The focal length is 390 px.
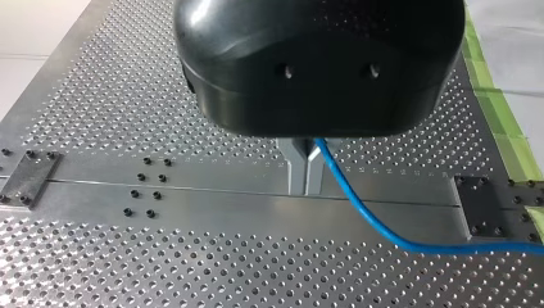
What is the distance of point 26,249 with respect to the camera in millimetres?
480

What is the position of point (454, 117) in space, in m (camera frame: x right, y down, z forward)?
(0.297, -0.081, 0.652)

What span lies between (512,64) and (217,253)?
2.201ft

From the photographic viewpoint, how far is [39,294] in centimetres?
44.4

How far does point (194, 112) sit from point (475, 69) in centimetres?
52.8

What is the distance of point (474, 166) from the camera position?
58.3cm

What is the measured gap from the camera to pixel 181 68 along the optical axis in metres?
0.724

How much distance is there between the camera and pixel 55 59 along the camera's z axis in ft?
2.402

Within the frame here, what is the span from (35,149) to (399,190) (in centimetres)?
53.9

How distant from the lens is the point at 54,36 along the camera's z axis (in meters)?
0.793

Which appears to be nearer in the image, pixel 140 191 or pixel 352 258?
pixel 352 258

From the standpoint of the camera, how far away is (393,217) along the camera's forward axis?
1.711 feet

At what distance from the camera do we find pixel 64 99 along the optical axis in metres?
0.661

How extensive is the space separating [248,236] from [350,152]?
8.35 inches

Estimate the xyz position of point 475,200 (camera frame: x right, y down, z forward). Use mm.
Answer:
(273, 48, 537)

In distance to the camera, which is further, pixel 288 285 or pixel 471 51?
pixel 471 51

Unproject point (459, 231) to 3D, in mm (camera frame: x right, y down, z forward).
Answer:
(239, 85, 510)

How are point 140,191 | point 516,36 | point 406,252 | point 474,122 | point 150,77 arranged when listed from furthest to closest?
point 516,36
point 150,77
point 474,122
point 140,191
point 406,252

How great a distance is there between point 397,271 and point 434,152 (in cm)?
21.9

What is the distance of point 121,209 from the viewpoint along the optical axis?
0.520 m

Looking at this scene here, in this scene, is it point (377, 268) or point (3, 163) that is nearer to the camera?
point (377, 268)

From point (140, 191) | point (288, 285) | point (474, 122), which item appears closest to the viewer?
point (288, 285)

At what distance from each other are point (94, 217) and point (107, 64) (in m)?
0.342
